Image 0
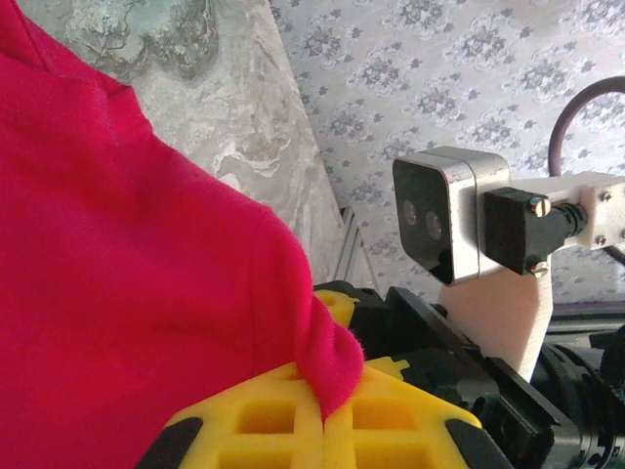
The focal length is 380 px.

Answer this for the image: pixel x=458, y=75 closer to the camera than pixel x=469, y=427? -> No.
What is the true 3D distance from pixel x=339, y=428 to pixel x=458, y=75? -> 518 mm.
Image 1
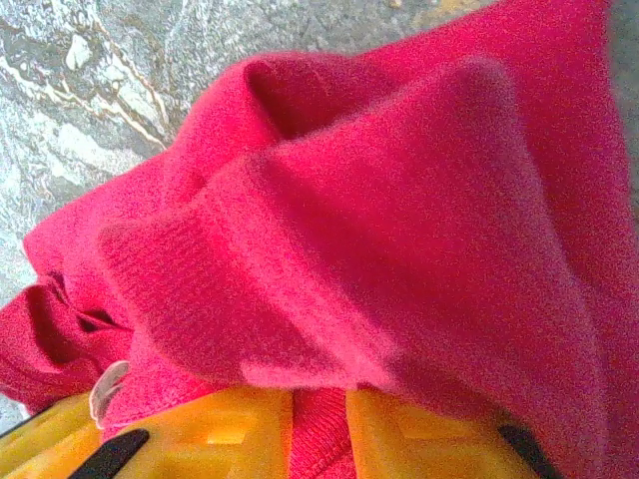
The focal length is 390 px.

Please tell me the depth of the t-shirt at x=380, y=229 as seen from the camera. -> 62 mm.
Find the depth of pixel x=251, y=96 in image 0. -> 369 mm.
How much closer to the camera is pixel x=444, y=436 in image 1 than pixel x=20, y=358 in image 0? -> 88 mm.
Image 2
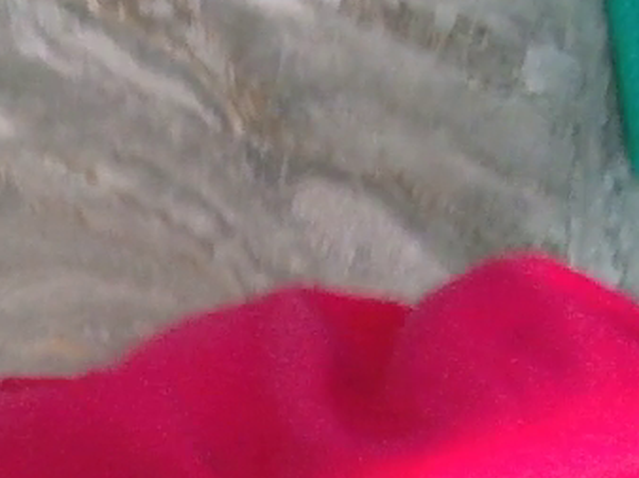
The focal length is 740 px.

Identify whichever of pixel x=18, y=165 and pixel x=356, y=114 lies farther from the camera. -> Pixel x=356, y=114.
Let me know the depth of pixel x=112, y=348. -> 267 mm.
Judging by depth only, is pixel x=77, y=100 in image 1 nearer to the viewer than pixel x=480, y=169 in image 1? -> No.
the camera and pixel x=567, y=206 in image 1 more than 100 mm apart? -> No.
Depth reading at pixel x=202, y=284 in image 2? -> 294 mm.
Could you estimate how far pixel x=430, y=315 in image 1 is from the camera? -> 61 mm.
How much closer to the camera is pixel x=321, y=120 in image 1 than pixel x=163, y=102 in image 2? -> 238 mm.
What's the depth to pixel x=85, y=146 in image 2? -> 287 mm.
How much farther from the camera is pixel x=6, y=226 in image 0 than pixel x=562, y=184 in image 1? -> 89 mm.
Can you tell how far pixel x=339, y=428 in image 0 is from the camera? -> 60 mm.
